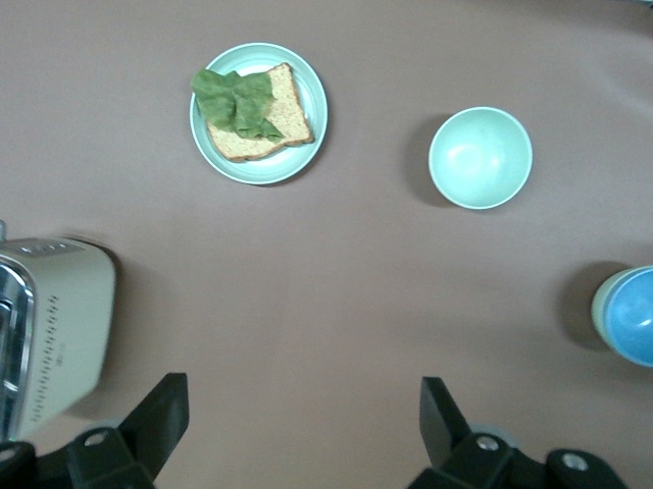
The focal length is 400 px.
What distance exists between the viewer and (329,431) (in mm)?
627

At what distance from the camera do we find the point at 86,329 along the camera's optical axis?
555mm

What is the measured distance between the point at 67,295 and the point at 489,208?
59.2cm

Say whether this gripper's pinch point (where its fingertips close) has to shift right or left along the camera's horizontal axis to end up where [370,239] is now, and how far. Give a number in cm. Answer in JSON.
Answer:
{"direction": "right", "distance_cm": 7.2}

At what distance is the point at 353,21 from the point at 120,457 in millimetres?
613

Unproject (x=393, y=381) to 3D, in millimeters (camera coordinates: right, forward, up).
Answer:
(99, 614, -207)

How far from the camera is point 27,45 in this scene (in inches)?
23.52

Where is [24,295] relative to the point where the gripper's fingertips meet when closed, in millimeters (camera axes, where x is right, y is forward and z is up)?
(-339, 285, 8)

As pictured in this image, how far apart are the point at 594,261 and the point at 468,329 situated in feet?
0.689

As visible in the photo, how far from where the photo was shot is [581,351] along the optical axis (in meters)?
0.595

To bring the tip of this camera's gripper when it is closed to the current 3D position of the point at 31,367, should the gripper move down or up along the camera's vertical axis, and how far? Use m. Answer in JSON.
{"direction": "down", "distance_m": 0.080}

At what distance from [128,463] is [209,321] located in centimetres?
55.6

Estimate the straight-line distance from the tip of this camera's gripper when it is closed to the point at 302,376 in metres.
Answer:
0.480

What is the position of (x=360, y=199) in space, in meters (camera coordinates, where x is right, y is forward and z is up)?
(0.046, 0.594, 0.075)

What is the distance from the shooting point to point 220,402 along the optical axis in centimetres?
63.5

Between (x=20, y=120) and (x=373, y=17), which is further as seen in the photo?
(x=20, y=120)

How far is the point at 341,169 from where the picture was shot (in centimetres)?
59.1

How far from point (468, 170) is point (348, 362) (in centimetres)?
34.1

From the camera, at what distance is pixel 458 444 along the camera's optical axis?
10.9cm

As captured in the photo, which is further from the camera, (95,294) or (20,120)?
(20,120)

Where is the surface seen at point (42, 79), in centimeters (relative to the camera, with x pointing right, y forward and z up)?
(-44.1, 60.2, 26.0)

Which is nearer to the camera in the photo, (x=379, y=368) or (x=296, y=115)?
(x=296, y=115)

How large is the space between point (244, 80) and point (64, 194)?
13.36 inches

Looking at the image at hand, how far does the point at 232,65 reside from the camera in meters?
0.572

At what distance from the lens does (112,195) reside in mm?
614
